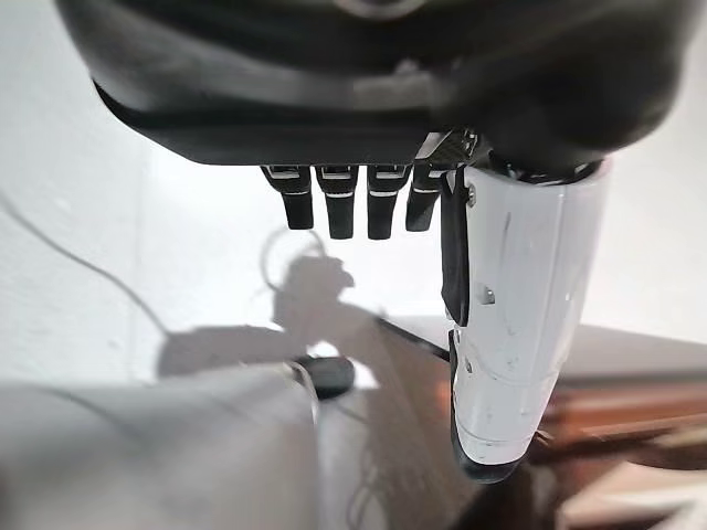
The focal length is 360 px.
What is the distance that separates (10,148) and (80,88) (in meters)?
0.13

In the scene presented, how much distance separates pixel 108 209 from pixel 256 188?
204 millimetres

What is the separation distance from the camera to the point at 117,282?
490mm

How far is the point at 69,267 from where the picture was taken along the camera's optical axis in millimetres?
481

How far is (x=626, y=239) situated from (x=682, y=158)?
23.7 centimetres

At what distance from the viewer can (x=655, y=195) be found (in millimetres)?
701

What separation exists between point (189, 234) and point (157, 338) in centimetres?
14.9

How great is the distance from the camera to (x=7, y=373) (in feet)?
1.45

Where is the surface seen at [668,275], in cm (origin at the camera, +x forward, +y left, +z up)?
(67.6, -57.8, -3.0)

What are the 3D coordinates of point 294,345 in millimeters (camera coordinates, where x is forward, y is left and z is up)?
(523, 100, -124)

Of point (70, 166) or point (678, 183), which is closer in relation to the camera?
point (70, 166)

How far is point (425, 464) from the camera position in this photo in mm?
532

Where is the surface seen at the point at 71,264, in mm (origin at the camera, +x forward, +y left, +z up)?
(483, 393, -6)

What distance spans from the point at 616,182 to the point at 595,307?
0.25 meters

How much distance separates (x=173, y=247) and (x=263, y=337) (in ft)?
0.59

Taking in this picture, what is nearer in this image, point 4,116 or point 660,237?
point 4,116

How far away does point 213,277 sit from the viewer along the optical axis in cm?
51.6

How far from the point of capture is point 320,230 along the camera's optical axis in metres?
0.56

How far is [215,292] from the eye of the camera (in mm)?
513

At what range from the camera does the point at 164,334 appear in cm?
49.0
